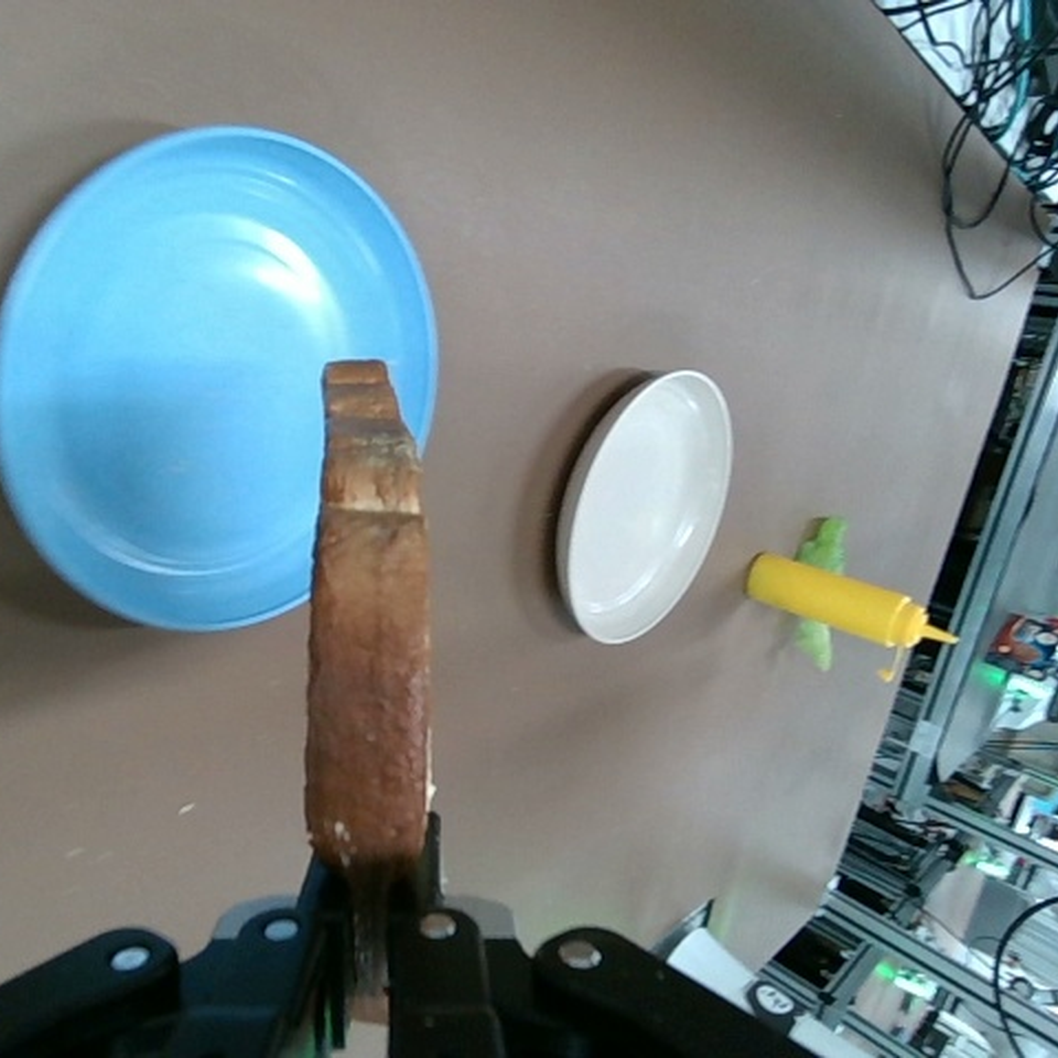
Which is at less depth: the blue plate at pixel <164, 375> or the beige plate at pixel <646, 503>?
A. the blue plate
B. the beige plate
A.

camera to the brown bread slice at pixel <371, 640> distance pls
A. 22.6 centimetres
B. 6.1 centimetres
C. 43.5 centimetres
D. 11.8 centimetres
D.

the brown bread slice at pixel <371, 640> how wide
1.7 centimetres

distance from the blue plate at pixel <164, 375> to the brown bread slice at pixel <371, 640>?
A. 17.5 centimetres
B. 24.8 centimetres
B.

